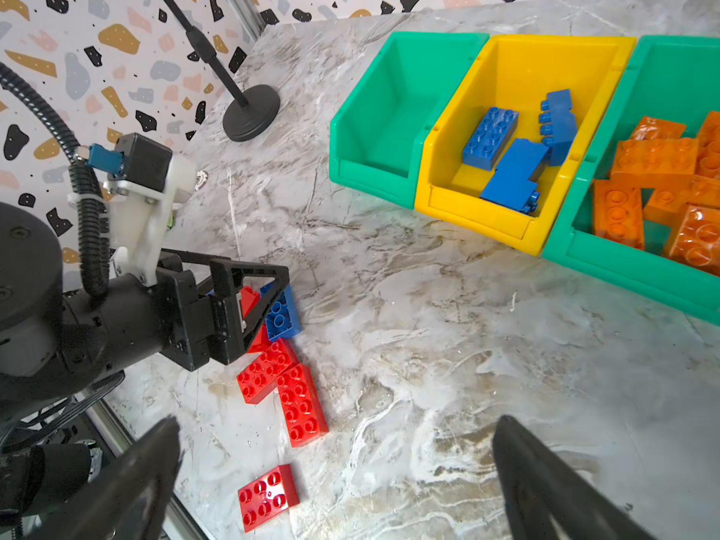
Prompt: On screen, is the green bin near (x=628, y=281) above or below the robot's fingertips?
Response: The green bin near (x=628, y=281) appears above the robot's fingertips in the picture.

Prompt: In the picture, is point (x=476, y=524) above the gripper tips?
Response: No.

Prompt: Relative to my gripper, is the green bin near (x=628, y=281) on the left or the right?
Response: right

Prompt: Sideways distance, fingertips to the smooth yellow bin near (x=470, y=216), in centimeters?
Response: For the smooth yellow bin near (x=470, y=216): 12.2 centimeters right.

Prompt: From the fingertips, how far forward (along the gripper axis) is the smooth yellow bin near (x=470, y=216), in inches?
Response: About 8.6 inches.

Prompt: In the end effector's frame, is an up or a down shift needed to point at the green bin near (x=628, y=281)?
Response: In gripper coordinates, pointing straight at the green bin near (x=628, y=281) requires the gripper to move down.

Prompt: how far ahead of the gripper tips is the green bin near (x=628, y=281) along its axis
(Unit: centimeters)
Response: The green bin near (x=628, y=281) is 14.0 centimeters ahead.

